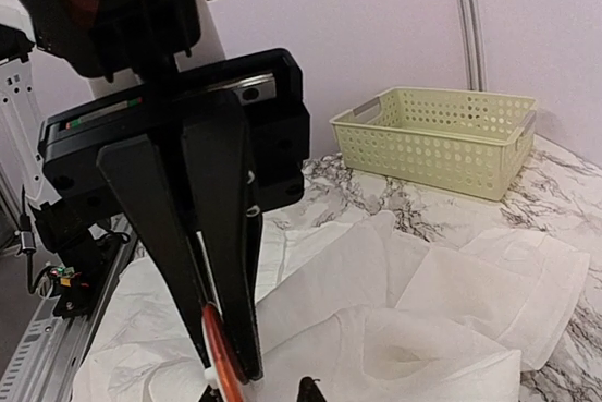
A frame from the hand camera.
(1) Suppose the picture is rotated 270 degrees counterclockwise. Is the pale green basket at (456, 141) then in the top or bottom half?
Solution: Bottom.
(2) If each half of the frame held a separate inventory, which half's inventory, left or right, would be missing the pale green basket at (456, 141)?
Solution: Left.
